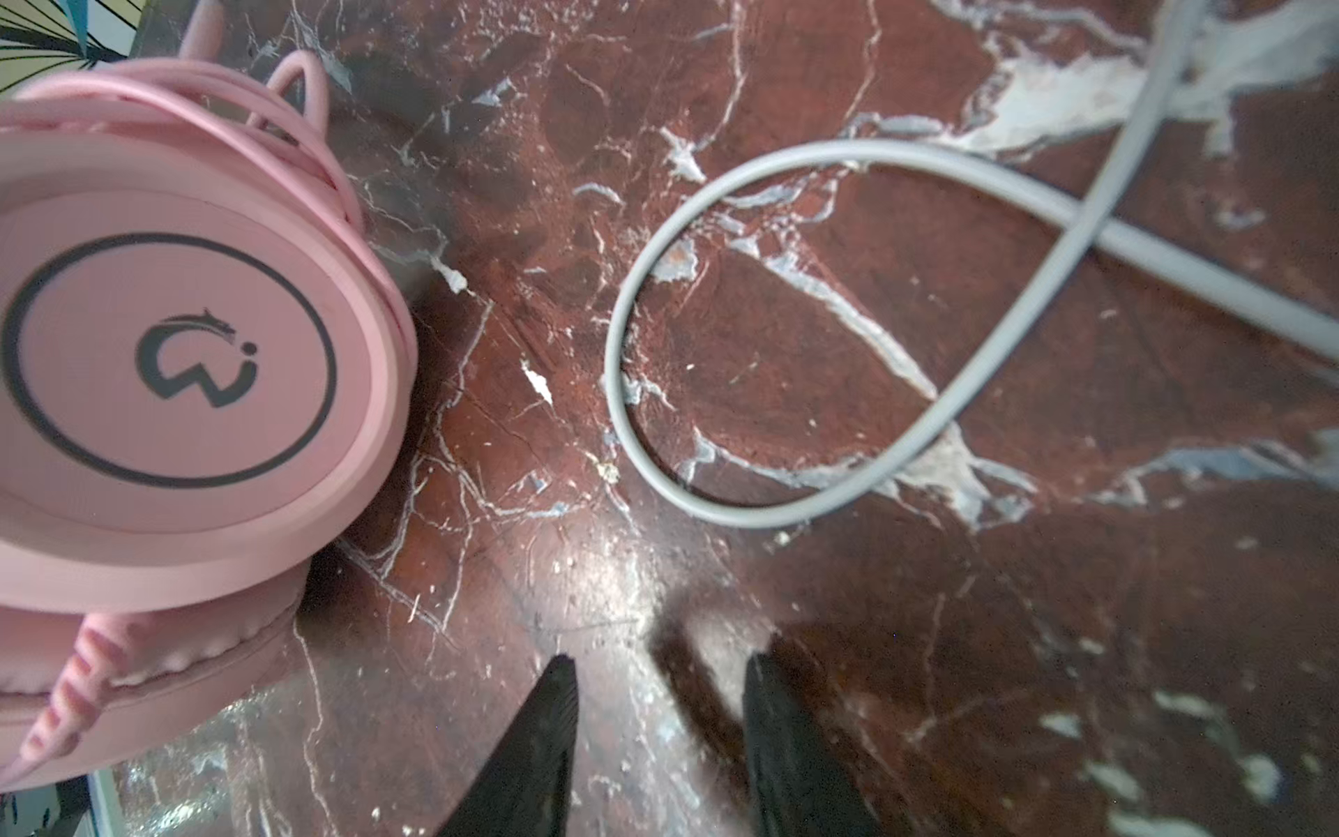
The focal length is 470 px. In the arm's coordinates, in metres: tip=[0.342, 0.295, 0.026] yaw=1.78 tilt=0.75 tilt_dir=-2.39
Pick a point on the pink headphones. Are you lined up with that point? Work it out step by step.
Pink headphones: at (211, 350)
Where the gripper would land if lowered straight down: (679, 656)
Offset right in the picture ~ -0.090 m
Offset up in the picture ~ 0.064 m
Picture right, in the arm's axes = (cos(yaw), sin(yaw)) = (cos(1.78), sin(1.78)) = (-0.208, 0.978)
Picture up, in the arm's axes = (-sin(yaw), cos(yaw)) = (-0.978, -0.208)
Move = offset right * picture right + offset up * picture up = -0.090 * (-0.208, 0.978) + 0.064 * (-0.978, -0.208) = (-0.044, -0.101) m
Target = tip + move = (0.342, 0.295) + (-0.044, -0.101) = (0.298, 0.194) m
Distance to move = sqrt((-0.044)**2 + (-0.101)**2) = 0.110 m
Lined up (within 0.02 m)? 0.110 >= 0.02, so no
